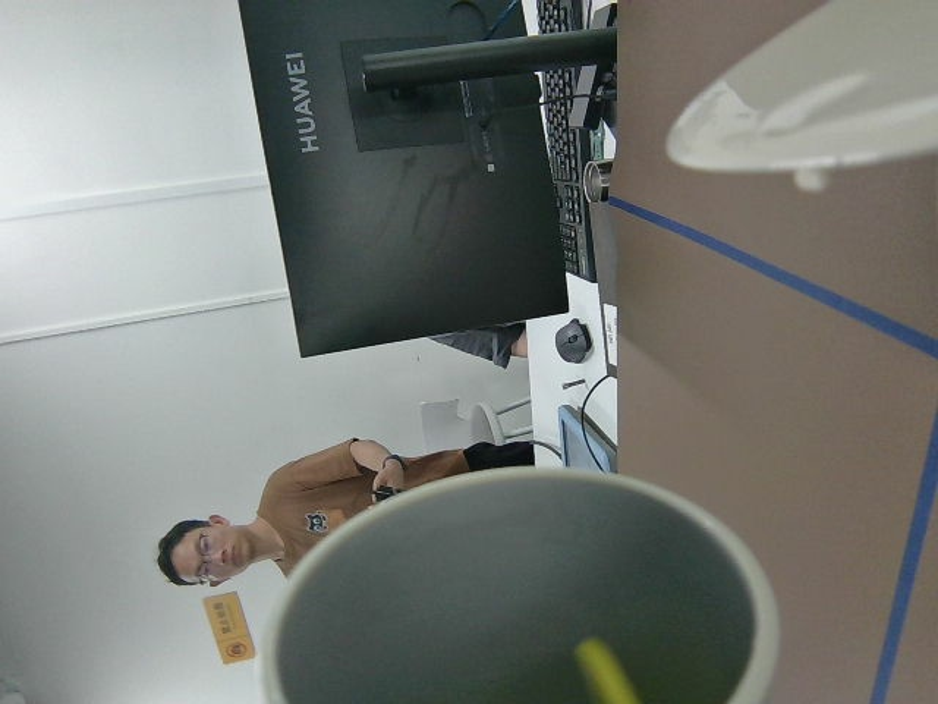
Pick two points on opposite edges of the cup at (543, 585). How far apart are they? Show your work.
Physical span ~ 10.2 cm
Edge pixels: (287, 585), (770, 585)
Apparent span = 770 - 287 = 483 px
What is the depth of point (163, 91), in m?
2.29
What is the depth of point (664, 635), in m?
0.16
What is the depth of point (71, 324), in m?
2.45
